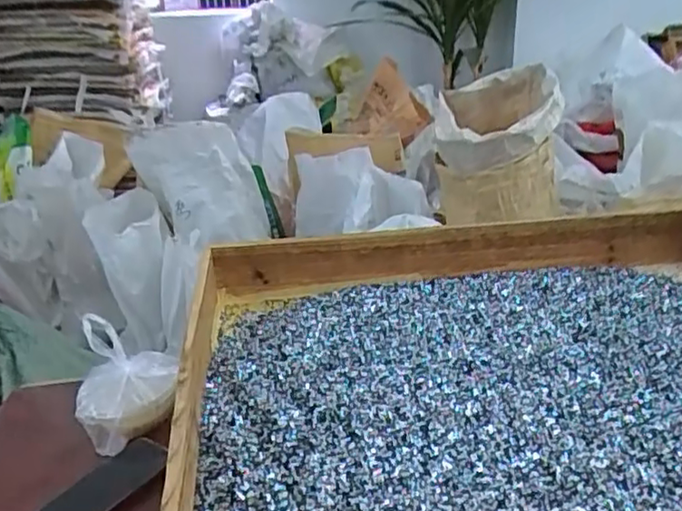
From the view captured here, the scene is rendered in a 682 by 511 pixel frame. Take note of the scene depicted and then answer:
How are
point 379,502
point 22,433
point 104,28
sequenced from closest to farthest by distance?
point 379,502
point 22,433
point 104,28

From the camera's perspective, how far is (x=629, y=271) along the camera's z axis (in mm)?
888

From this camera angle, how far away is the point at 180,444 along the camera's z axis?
0.498m

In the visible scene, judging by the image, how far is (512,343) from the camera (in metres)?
0.720

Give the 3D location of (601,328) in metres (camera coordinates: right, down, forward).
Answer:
(0.304, 0.085, 0.732)

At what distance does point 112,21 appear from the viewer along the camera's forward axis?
232.9cm

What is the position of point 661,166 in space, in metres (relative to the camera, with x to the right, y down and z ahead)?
(0.877, -0.244, 1.719)

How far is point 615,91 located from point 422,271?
6.173 feet

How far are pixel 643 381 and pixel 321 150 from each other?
170.9 cm

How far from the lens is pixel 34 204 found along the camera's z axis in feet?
6.490

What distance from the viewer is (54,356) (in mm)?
1255

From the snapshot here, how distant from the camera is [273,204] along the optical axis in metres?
2.580

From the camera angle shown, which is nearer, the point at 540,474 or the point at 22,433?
the point at 540,474

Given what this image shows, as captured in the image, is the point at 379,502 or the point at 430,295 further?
the point at 430,295

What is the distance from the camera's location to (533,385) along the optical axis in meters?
0.642

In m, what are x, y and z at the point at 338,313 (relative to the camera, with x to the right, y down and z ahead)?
(-0.003, 0.074, 0.805)

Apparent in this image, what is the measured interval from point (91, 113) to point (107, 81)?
7.22 inches

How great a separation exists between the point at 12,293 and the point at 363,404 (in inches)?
70.72

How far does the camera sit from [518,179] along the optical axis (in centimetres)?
163.5

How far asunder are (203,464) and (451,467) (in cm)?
21.6

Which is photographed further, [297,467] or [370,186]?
[370,186]

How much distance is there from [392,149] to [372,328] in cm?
151.4

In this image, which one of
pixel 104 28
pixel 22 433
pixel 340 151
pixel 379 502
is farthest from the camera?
pixel 104 28
